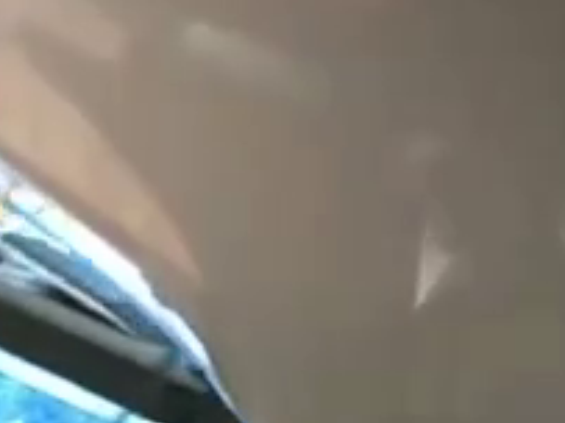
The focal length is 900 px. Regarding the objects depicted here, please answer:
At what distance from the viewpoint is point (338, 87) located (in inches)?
2.49

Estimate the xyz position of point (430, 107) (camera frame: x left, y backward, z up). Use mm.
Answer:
(-10, -62, 7)

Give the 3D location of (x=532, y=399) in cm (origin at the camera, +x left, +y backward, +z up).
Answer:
(-1.8, -6.4, -1.4)

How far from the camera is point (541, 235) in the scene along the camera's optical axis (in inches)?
2.47

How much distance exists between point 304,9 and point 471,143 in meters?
0.015

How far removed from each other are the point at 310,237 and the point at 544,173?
0.058 feet

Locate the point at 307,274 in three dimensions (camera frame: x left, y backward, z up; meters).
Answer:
(-0.002, -0.069, -0.005)

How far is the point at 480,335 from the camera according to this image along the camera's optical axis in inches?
2.53

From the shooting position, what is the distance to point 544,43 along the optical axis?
0.059m

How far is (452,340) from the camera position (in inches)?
2.55

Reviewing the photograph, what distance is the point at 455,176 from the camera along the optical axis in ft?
0.207

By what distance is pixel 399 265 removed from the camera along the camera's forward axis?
6.6 cm

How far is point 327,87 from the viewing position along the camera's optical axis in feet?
0.208

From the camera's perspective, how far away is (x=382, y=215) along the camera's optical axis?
0.065m
